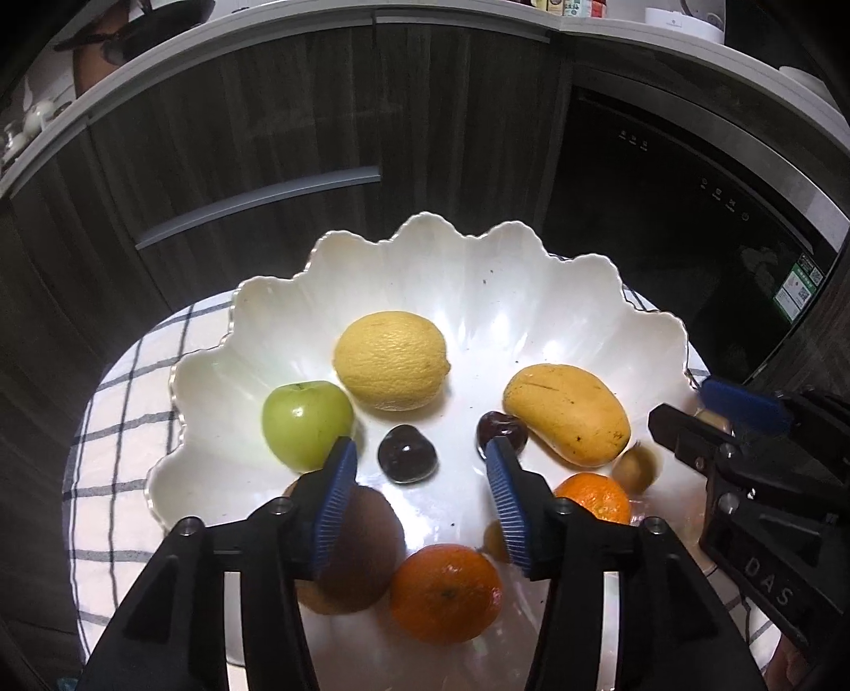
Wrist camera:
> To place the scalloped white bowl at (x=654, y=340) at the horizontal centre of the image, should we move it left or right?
left
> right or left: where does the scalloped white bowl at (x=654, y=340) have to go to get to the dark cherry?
left
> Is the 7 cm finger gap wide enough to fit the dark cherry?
yes
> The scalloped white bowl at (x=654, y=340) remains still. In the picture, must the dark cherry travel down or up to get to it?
up
